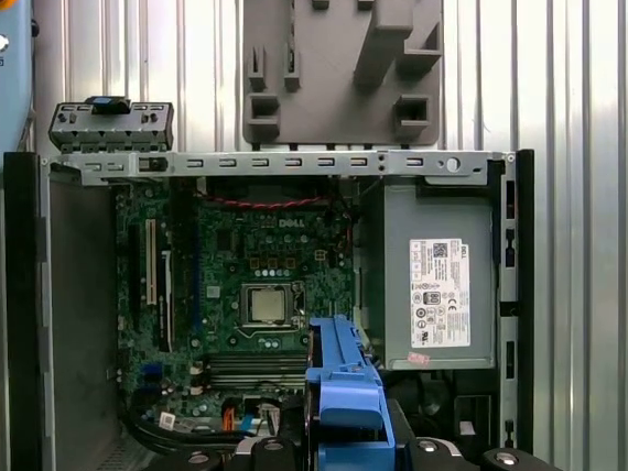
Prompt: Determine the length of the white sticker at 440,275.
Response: 77 millimetres

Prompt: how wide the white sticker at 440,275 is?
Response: 42 millimetres

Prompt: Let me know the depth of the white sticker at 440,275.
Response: 310 millimetres

